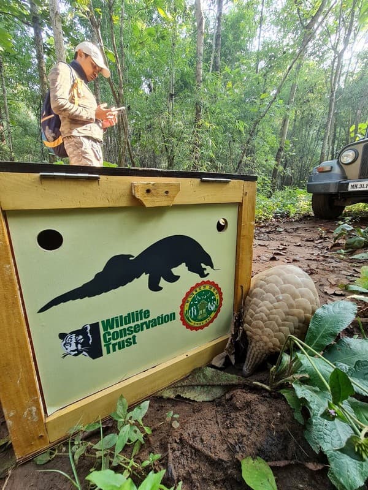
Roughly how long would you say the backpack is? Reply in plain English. The length of the backpack is about 48 cm.
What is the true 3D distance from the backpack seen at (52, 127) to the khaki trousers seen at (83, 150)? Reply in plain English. The vector from the backpack seen at (52, 127) to the khaki trousers seen at (83, 150) has a length of 22 cm.
